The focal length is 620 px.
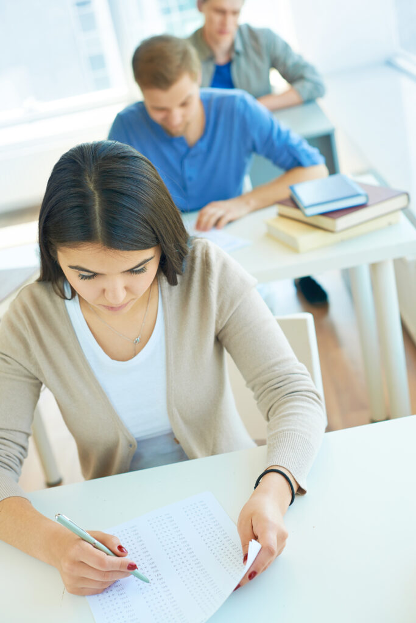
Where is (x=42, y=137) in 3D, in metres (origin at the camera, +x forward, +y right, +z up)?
(4.23, -1.13, 1.19)

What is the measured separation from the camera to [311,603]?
2.42ft

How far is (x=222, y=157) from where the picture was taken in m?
2.14

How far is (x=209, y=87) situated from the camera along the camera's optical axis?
3258 mm

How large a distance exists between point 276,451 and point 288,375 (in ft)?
0.51

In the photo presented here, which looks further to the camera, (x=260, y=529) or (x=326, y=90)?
(x=326, y=90)

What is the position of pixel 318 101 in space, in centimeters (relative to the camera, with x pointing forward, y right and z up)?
(361, 64, 122)

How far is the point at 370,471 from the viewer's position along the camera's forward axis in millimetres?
919

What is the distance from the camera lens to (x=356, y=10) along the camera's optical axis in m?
4.10

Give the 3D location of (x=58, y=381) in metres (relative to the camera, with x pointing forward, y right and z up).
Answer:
(1.11, -0.27, -0.12)

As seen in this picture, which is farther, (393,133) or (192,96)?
(393,133)

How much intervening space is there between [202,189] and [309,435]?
1370 millimetres

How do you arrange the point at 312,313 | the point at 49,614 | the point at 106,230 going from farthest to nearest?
the point at 312,313, the point at 106,230, the point at 49,614

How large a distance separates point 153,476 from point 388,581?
1.33 feet

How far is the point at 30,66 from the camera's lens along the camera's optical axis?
13.5 feet

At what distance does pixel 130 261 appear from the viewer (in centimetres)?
98

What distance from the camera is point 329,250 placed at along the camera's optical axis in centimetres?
164

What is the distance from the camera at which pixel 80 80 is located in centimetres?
424

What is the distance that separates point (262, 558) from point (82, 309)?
22.0 inches

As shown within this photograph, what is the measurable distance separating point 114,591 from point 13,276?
115 centimetres

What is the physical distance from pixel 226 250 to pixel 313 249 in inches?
9.6

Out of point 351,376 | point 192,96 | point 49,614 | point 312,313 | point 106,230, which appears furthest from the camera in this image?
point 312,313

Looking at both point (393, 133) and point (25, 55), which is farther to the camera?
point (25, 55)
